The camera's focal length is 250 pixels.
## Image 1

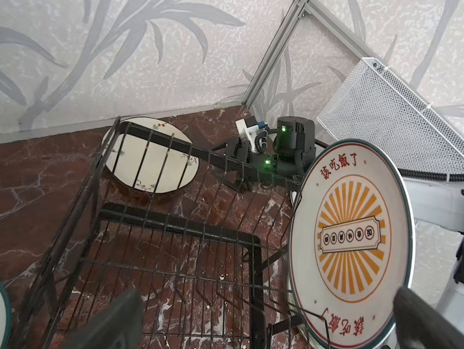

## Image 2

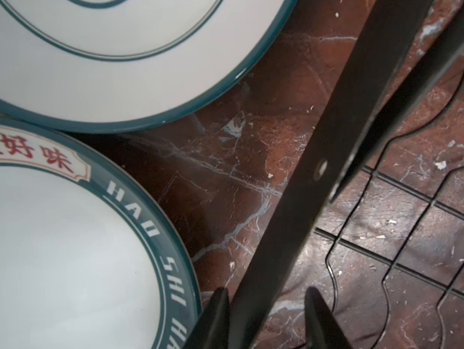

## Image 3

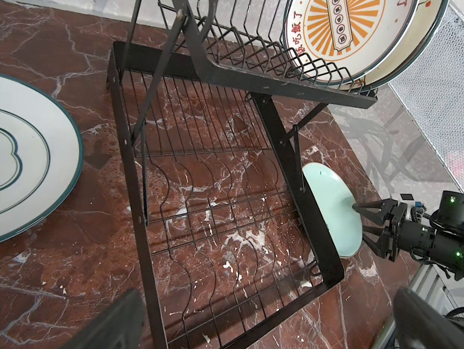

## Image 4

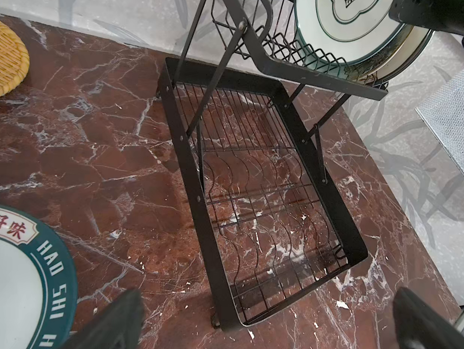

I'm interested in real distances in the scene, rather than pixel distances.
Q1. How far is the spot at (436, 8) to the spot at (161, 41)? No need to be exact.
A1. 532mm

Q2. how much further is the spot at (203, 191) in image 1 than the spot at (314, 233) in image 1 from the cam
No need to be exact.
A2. 281mm

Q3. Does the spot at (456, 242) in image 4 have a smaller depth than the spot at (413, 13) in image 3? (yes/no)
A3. no

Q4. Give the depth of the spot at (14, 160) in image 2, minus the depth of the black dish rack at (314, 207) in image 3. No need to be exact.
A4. -297mm

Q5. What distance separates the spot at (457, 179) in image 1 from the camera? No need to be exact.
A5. 306mm

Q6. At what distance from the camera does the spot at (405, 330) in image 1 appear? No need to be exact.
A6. 81mm

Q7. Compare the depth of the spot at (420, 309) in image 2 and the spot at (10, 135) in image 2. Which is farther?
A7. the spot at (420, 309) in image 2

